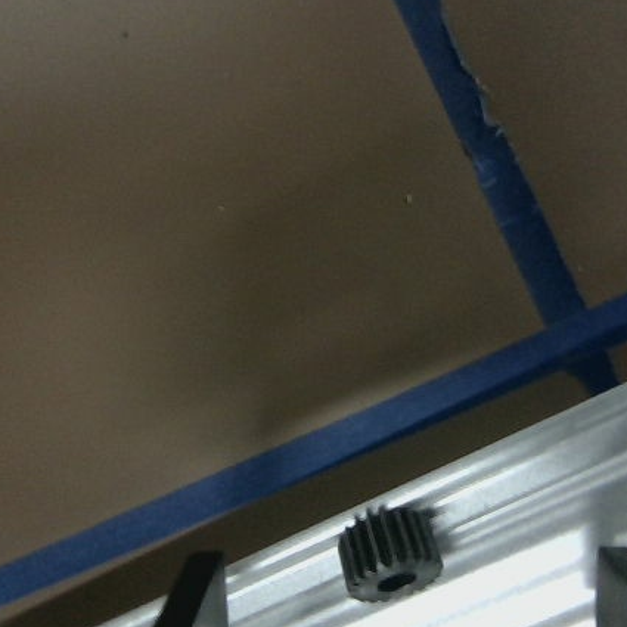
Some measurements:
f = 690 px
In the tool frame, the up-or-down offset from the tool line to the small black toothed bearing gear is 0.3 inches up.
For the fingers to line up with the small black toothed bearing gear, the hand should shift 0.2 inches to the left.
